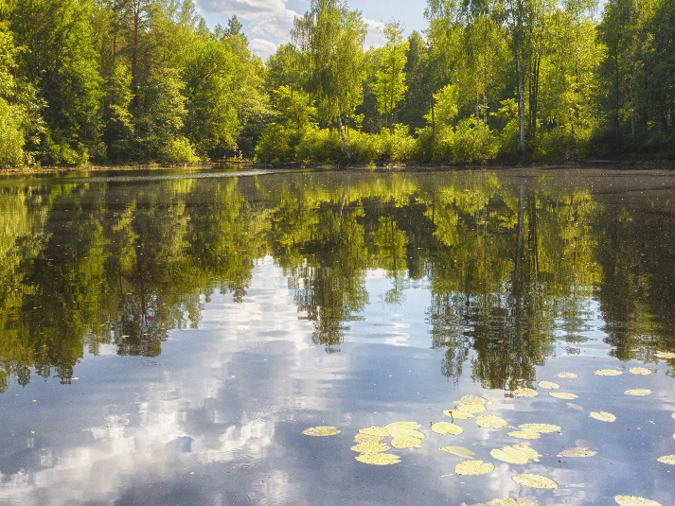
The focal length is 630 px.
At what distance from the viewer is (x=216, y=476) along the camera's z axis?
372cm

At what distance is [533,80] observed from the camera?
49.9m

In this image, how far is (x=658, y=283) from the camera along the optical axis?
29.7 ft

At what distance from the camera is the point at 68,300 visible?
26.0 ft

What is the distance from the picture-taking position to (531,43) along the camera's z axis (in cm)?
4702

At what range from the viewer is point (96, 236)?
44.2ft

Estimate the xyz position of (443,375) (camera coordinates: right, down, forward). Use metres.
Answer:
(0.86, 1.01, 5.43)

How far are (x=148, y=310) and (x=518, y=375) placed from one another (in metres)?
4.39

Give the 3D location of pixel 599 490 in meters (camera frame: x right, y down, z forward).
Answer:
(1.39, 1.27, 3.61)

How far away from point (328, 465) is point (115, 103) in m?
58.2

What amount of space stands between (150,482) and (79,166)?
54615 millimetres

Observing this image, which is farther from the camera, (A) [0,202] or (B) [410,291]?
(A) [0,202]

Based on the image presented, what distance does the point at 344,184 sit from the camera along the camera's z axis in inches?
1273

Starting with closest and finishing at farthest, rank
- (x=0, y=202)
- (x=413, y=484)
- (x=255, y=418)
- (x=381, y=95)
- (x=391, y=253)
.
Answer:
(x=413, y=484) → (x=255, y=418) → (x=391, y=253) → (x=0, y=202) → (x=381, y=95)

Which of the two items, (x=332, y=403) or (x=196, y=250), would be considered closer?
(x=332, y=403)

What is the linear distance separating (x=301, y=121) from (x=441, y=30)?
47.6ft

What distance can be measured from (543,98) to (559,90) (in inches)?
55.9

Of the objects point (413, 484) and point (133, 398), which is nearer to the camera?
point (413, 484)

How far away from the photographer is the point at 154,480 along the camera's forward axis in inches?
144

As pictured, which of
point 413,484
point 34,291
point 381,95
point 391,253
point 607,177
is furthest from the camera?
point 381,95

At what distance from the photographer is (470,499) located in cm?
348

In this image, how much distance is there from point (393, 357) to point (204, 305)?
2993 millimetres

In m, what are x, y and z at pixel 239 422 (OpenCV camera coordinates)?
(-0.72, 1.20, 4.50)
